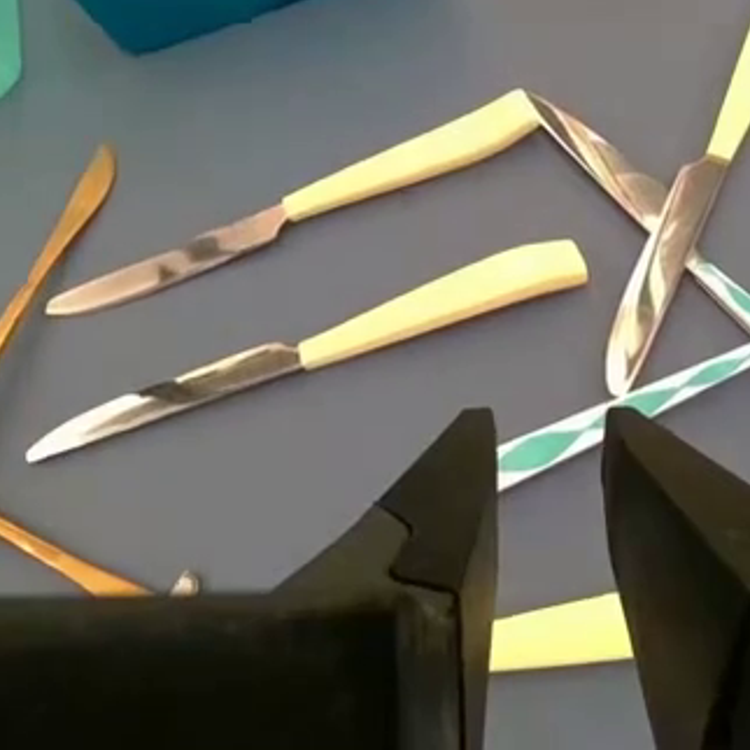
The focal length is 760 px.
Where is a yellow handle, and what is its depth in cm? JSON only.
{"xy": [529, 271], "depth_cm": 27.7}
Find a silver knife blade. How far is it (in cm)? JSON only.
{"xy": [229, 241], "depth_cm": 31.0}
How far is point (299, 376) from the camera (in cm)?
28.0
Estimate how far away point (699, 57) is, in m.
0.33
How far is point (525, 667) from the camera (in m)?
0.22
